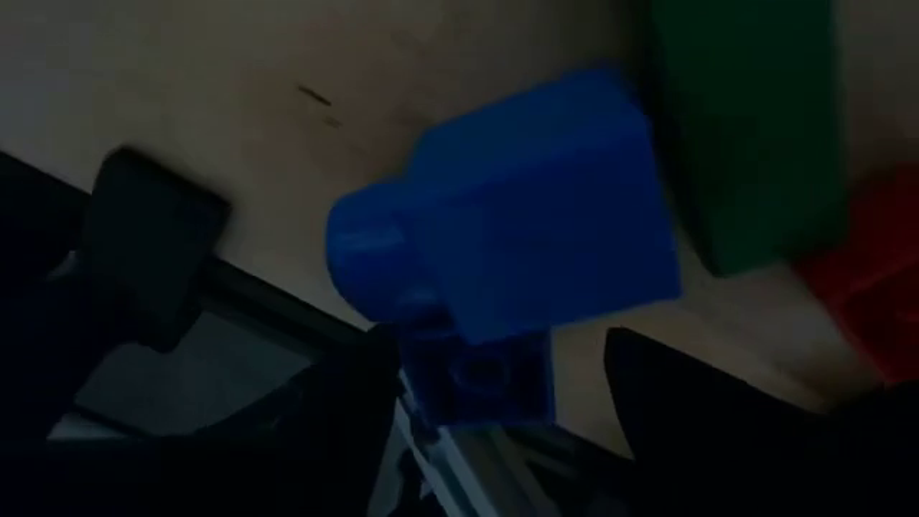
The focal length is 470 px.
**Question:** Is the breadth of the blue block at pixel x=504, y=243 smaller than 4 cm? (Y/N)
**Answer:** N.

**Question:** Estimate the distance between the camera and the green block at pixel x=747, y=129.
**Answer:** 7.3 cm.

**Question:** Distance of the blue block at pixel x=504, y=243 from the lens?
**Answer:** 7.0 cm.

